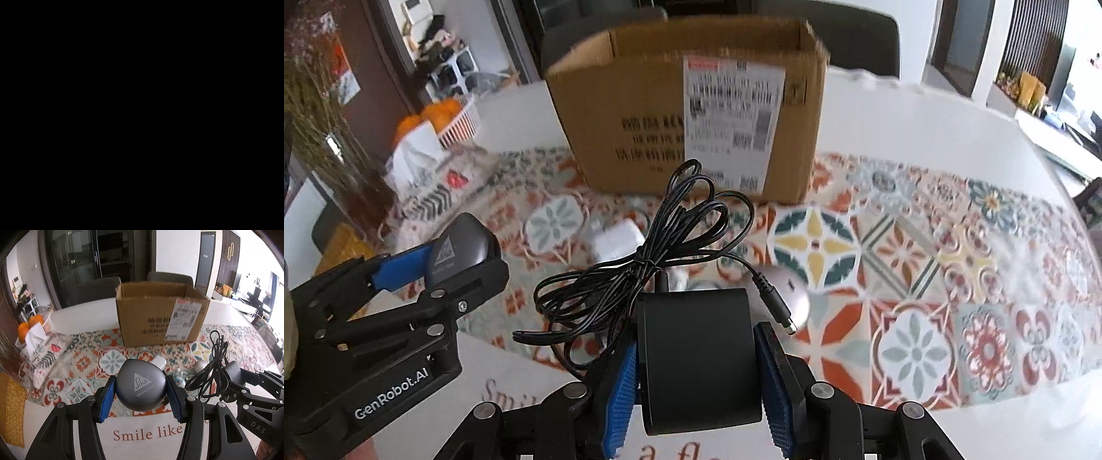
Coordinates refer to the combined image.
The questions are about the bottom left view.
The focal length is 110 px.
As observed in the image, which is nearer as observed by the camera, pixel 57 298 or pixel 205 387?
pixel 205 387

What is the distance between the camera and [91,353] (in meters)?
0.317

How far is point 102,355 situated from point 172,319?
217 mm

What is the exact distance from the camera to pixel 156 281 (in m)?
0.675

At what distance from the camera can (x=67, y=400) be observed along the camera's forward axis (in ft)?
0.715

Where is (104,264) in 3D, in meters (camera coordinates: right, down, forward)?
(-1.022, -2.401, 2.208)

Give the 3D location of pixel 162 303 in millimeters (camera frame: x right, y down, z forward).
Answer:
(46, -99, 214)

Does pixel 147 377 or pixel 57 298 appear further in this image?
pixel 57 298

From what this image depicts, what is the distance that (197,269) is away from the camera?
1.059 m

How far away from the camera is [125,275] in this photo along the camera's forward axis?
8.397 ft

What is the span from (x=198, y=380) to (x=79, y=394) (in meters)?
0.268

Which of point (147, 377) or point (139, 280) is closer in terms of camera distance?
point (147, 377)

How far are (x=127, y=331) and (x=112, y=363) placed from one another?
95mm

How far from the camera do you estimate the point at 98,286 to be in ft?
1.847

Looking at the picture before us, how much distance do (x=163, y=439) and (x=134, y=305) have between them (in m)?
0.291

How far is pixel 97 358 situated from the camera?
0.992 feet

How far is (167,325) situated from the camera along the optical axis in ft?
0.860
